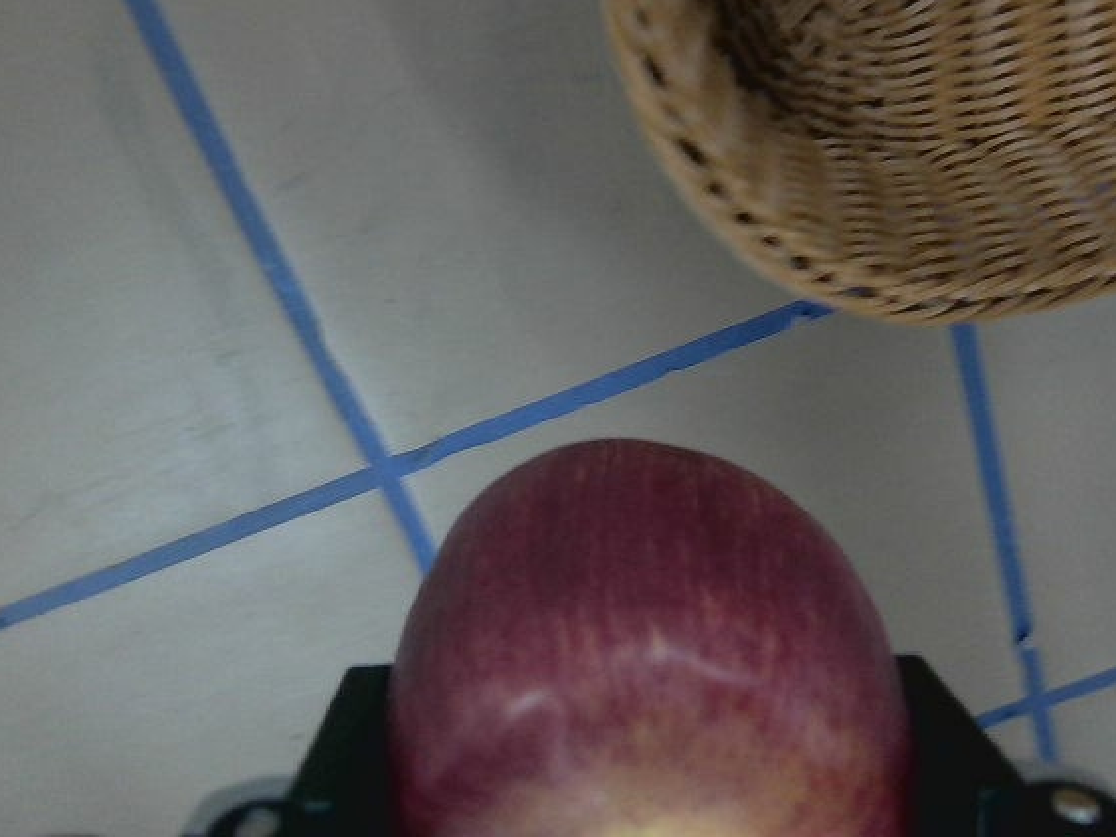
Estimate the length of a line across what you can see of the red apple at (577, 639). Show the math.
Physical size ≈ 7.1 cm
Edges: (400, 639), (887, 639)
Size in pixels = 887 − 400 = 487 px
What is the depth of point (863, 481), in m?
0.391
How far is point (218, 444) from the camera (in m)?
0.364
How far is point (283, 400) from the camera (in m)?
0.359
